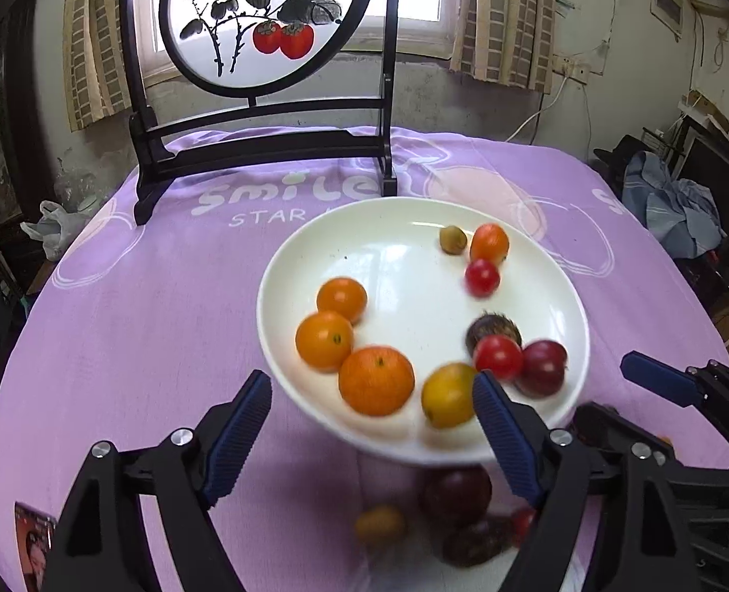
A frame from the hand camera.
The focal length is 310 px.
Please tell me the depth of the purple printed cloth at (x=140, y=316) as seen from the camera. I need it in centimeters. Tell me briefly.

The camera is 22.9 cm from the purple printed cloth at (x=140, y=316).

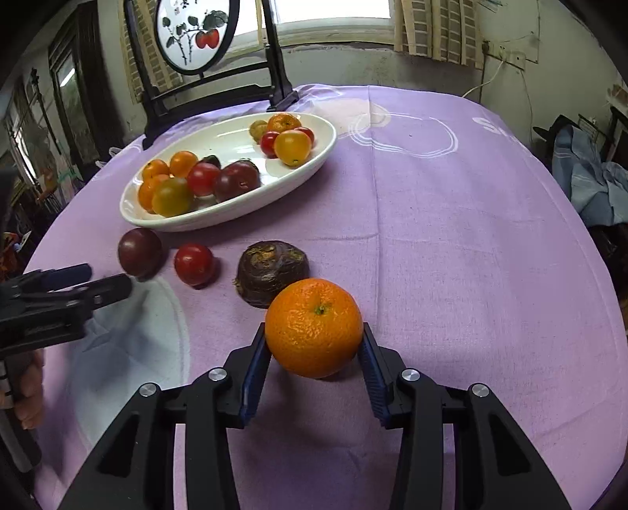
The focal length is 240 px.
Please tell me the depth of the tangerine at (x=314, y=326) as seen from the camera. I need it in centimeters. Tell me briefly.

The camera is 9.3 cm from the tangerine at (x=314, y=326).

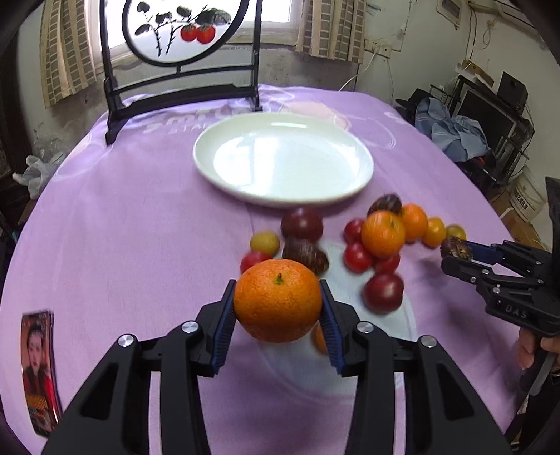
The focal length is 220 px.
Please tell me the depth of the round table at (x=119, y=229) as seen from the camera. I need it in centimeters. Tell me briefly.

The camera is 21.2 cm from the round table at (x=119, y=229).

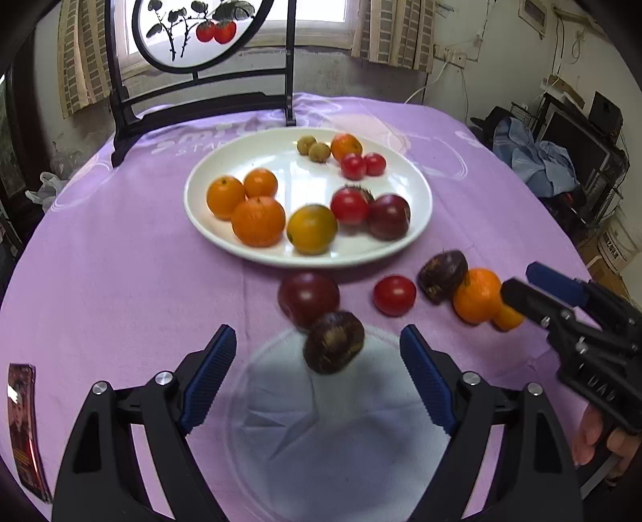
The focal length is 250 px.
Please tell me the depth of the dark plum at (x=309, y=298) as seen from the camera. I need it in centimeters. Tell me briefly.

The camera is 14.9 cm from the dark plum at (x=309, y=298).

